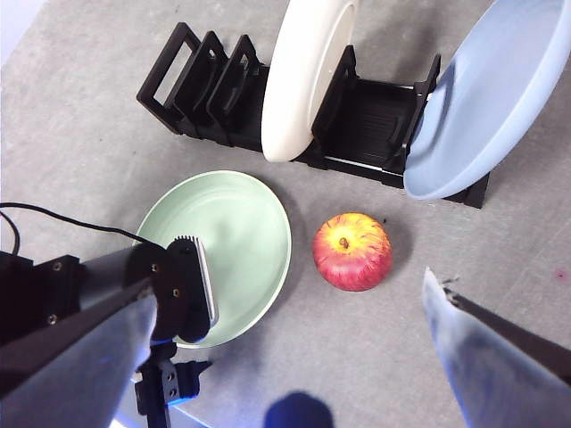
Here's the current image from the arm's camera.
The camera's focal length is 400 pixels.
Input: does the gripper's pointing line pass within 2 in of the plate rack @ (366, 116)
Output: no
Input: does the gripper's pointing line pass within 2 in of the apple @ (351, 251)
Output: no
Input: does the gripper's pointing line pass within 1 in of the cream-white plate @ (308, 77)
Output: no
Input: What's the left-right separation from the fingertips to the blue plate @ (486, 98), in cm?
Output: Close to 16.8 cm right.
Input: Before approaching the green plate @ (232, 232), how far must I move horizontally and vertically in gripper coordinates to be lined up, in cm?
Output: Move the gripper 7.0 cm left and 12.0 cm down.
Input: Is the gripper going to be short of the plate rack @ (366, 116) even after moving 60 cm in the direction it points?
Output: no
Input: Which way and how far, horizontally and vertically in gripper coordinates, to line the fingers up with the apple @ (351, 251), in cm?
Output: Aligning the claw with the apple @ (351, 251) in gripper coordinates takes 5.2 cm right and 8.8 cm down.
